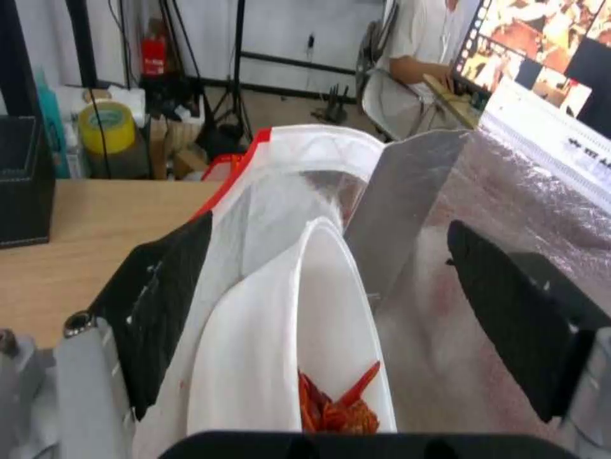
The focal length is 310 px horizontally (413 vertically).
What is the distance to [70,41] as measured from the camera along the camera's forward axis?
3.466ft

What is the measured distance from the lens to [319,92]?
2.98 metres

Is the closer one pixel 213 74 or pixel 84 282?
pixel 84 282

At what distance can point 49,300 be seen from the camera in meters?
0.41

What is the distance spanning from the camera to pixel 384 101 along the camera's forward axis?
186.8cm

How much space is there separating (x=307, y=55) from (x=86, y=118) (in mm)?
2349

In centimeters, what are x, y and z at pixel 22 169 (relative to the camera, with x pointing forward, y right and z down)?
(40.3, -37.4, -6.2)

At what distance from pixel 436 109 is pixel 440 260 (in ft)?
4.68

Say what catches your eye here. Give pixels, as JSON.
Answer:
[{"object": "white round bowl", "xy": [298, 357]}]

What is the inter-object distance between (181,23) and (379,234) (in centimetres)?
244.3

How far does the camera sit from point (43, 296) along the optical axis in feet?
1.33

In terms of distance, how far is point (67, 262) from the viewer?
445mm

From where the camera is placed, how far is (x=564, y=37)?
0.98 m

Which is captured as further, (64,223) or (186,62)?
(186,62)

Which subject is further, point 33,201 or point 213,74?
point 213,74

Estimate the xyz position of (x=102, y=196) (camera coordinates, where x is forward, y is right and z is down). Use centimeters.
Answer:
(54.0, -35.9, -4.7)

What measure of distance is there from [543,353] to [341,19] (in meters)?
3.03

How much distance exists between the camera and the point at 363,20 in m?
2.79
